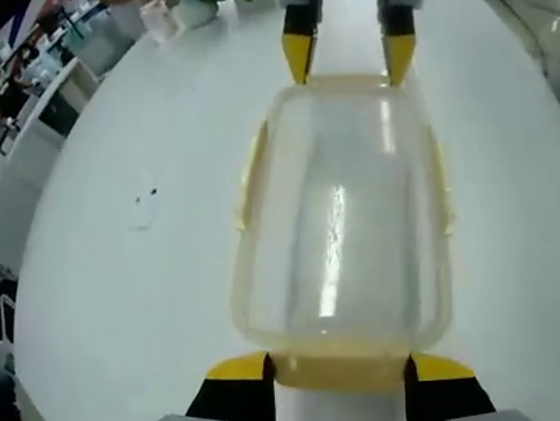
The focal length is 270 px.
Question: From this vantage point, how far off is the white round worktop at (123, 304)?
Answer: approximately 11.9 in

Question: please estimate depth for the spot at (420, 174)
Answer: approximately 8.1 in

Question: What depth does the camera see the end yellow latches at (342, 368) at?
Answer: approximately 4.0 in

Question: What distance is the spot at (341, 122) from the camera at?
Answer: approximately 9.2 in

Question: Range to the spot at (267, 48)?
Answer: approximately 17.3 in

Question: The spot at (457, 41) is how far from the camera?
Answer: approximately 12.7 in

